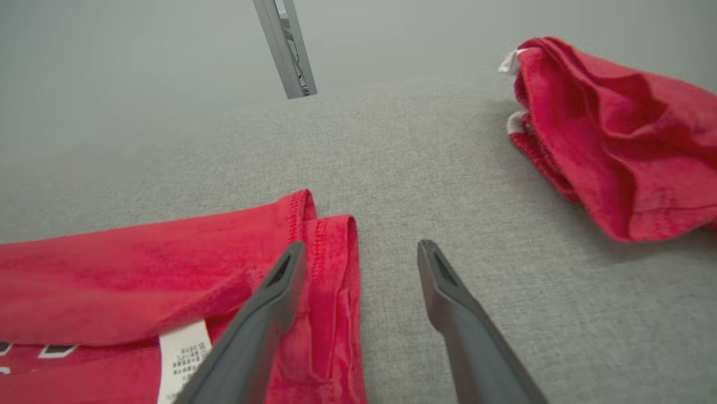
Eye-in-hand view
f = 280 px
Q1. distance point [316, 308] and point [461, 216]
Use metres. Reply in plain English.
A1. The segment joining point [316, 308] and point [461, 216] has a length of 0.094 metres.

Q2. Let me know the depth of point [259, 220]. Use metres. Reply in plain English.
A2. The depth of point [259, 220] is 0.157 metres.

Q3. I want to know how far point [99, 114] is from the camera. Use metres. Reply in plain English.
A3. The camera is separated from point [99, 114] by 0.612 metres.

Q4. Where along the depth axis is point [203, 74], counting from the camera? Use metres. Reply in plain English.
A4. The distance from the camera to point [203, 74] is 0.565 metres.

